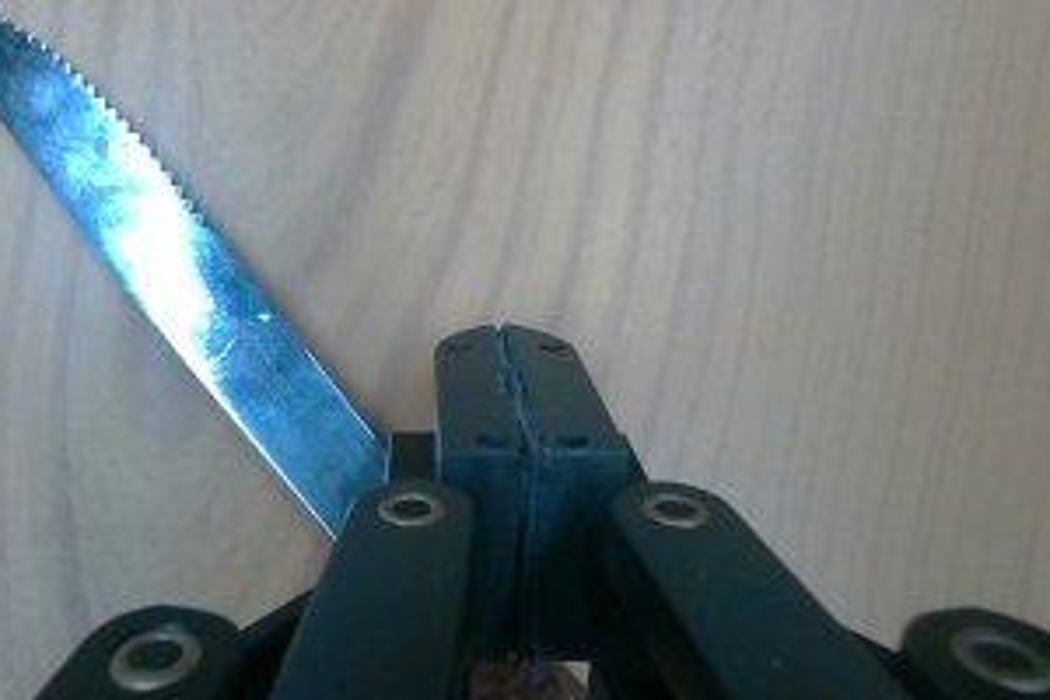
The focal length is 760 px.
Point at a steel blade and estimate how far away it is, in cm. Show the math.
Location: (194, 292)
Opposite edges: (118, 274), (198, 212)
Size in the image = sqrt((198 - 118)^2 + (274 - 212)^2) = 101 px
Actual size: about 1.5 cm
Depth = focal length * actual size / size in the image = 760 * 1.5 / 101 = 11.3 cm
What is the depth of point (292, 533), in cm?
11.3
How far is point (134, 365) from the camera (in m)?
0.112
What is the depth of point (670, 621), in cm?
6.1
